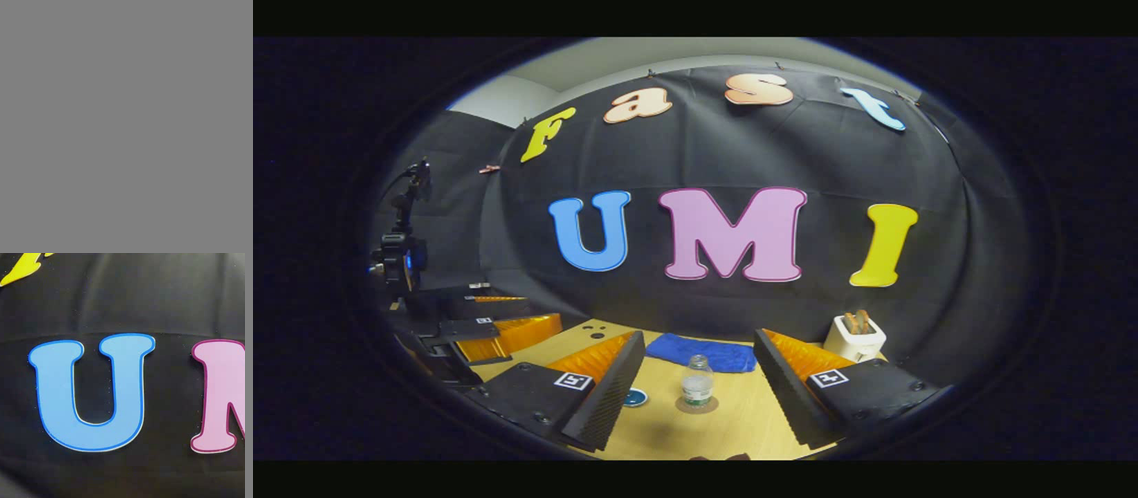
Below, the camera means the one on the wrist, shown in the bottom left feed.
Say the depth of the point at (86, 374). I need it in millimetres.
543 millimetres
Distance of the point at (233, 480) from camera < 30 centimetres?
no
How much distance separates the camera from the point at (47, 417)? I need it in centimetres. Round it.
55 centimetres
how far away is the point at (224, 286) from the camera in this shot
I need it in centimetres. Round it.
51 centimetres
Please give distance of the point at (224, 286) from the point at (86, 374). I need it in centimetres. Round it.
42 centimetres
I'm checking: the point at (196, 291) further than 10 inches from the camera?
yes
